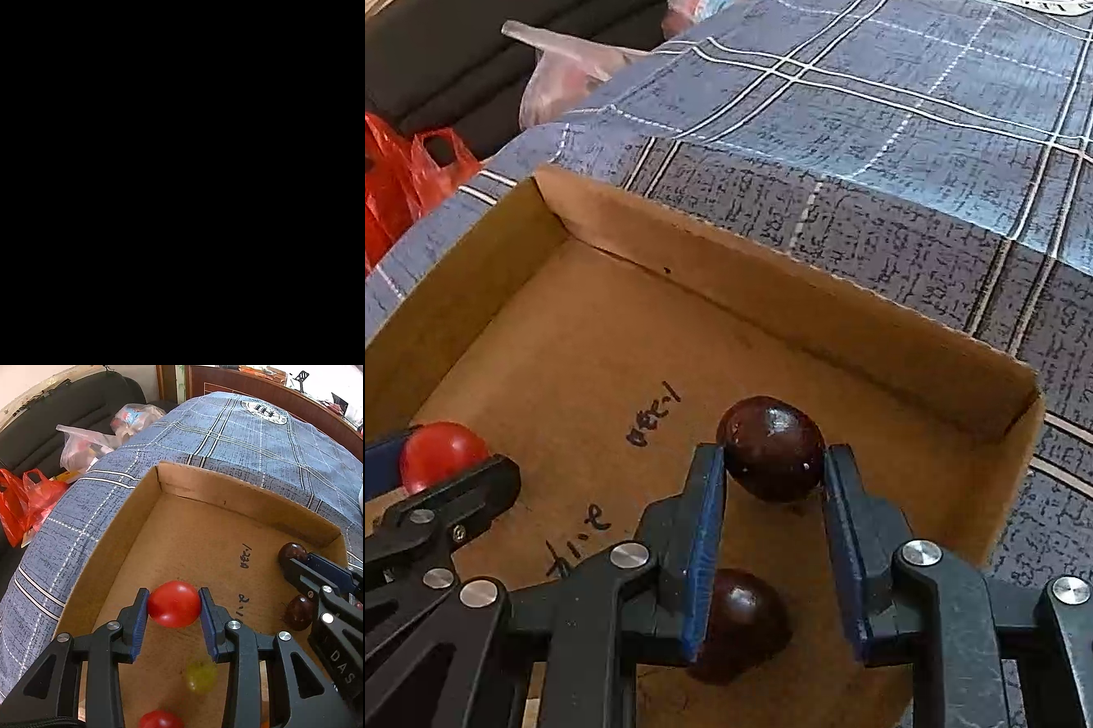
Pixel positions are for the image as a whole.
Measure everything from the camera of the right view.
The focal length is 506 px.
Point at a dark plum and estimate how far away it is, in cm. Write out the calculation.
Pixel: (772, 448)
Endpoints: (745, 490), (797, 408)
Apparent size = sqrt((797 - 745)^2 + (490 - 408)^2) = 97 px
Actual size ≈ 2.4 cm
Distance from the camera = focal length * actual size / apparent size = 506 * 2.4 / 97 = 12.5 cm
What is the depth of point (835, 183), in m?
0.174
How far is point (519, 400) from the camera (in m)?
0.168
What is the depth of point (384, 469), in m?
0.126
